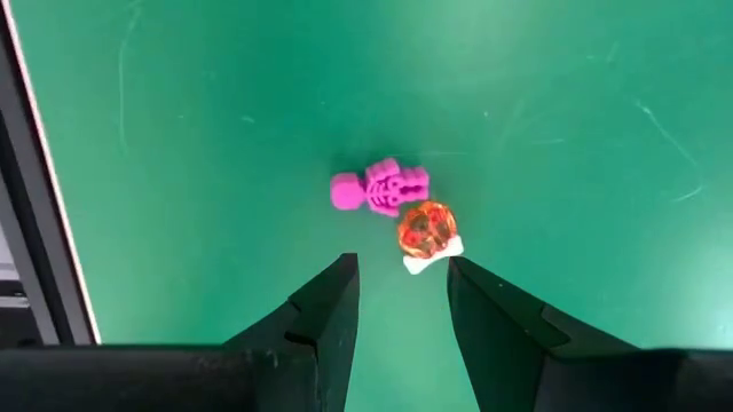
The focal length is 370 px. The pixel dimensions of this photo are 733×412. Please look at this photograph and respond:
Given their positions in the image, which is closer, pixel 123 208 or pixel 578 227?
pixel 123 208

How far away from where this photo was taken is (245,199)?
128 mm

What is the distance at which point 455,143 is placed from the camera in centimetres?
12.7

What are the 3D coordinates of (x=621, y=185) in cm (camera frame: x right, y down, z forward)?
(9.5, -0.8, 14.0)

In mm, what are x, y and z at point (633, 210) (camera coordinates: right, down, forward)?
(104, 1, 145)

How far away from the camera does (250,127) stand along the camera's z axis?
11.8 centimetres

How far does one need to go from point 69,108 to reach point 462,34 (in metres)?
0.120

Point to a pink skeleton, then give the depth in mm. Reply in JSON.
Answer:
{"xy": [378, 188], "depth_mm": 124}

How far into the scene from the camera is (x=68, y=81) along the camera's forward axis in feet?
0.350

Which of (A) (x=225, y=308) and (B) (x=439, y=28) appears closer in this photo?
(B) (x=439, y=28)

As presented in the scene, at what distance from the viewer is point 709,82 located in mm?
124

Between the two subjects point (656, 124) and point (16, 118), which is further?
point (656, 124)

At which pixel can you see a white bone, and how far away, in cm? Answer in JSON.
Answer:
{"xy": [432, 258], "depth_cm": 12.6}

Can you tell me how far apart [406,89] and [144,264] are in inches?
4.42

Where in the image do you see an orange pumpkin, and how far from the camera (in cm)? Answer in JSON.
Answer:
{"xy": [426, 227], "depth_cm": 12.4}

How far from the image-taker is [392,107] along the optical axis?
11.9 cm

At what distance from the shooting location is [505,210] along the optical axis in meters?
0.140

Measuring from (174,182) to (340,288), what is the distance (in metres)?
0.077

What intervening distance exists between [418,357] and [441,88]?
0.119 m

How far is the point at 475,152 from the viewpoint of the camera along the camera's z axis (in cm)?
12.9
